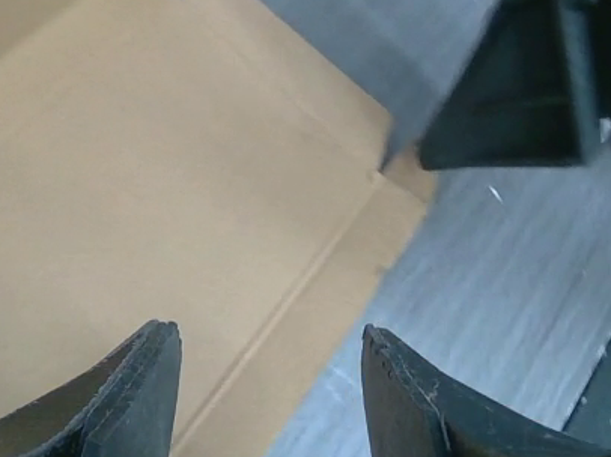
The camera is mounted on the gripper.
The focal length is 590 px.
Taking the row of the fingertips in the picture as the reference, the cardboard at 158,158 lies above it.
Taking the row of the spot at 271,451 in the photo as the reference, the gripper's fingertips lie above it.
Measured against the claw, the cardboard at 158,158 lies left.
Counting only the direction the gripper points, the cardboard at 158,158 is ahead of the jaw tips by 120 mm.
